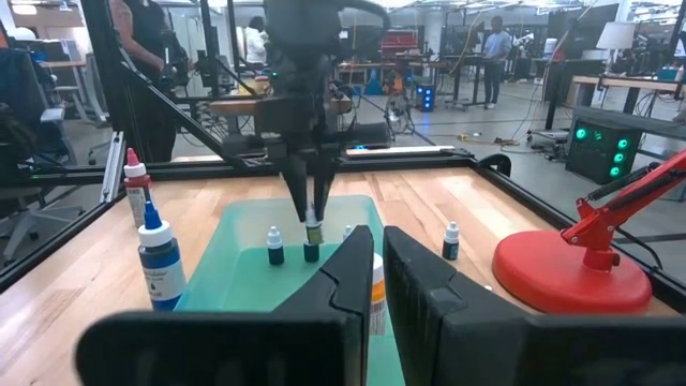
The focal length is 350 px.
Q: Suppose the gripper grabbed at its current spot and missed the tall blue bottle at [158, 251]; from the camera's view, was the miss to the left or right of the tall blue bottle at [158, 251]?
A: Right.
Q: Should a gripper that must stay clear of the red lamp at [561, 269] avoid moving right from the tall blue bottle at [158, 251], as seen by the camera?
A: Yes.
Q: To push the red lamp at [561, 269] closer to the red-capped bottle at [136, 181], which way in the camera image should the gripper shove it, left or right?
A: Left.
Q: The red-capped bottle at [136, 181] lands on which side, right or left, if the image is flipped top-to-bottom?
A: Left.
